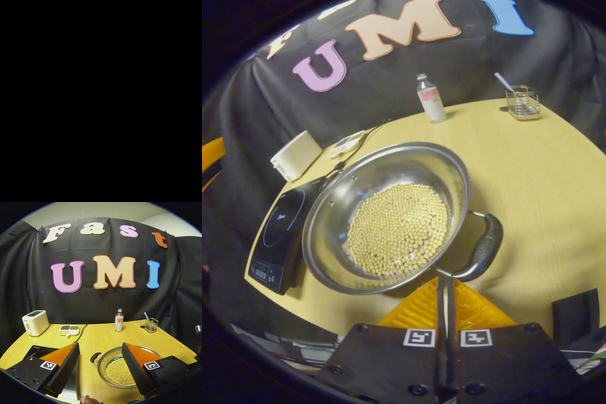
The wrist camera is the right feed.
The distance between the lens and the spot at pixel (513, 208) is 23 cm.
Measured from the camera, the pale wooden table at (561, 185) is 21 cm away.
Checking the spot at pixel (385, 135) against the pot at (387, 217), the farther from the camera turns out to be the spot at pixel (385, 135).
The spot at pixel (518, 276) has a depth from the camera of 17 cm.
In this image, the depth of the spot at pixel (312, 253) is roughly 24 cm.
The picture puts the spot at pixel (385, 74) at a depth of 55 cm.
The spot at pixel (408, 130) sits 58 cm from the camera.
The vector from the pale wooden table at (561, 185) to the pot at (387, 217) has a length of 31 cm.
